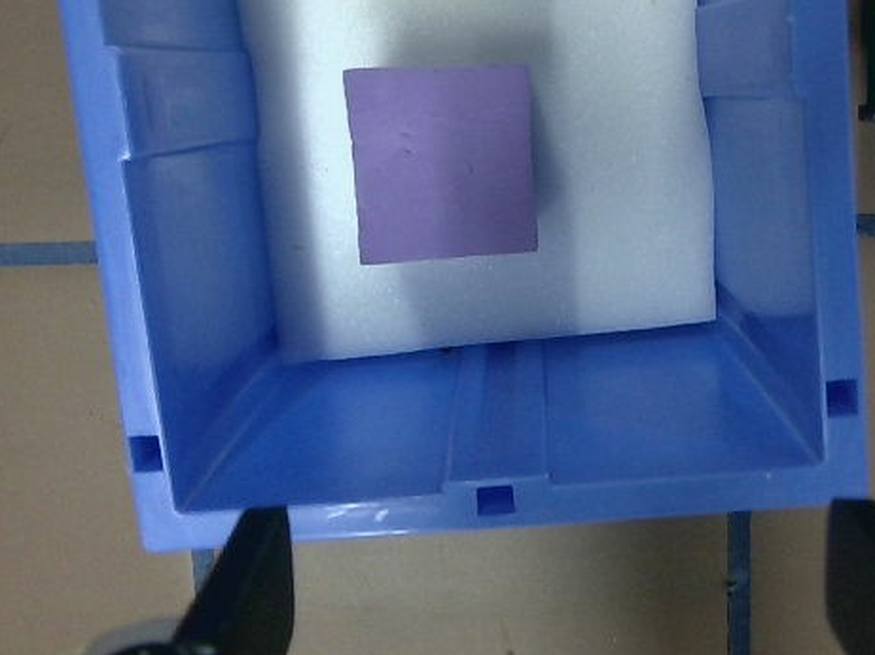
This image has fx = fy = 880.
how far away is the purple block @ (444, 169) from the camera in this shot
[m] 0.274 m.
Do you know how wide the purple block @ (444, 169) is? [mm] 55 mm.
